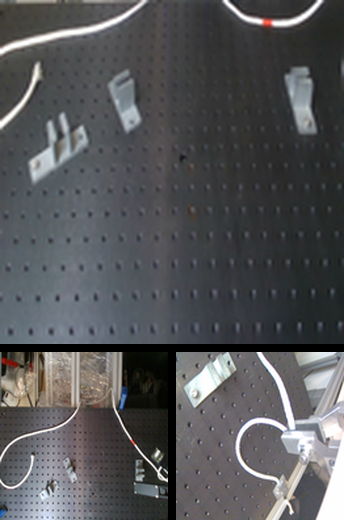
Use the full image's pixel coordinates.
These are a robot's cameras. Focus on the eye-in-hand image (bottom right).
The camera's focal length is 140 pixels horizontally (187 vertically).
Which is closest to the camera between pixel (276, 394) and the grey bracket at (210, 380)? the grey bracket at (210, 380)
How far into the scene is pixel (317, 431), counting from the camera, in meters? 0.122 m
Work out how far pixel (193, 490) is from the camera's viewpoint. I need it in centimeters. 19.6 cm
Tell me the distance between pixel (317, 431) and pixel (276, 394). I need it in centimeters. 18.3 cm
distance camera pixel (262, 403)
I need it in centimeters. 27.0 cm
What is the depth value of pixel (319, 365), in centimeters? 83.4 cm
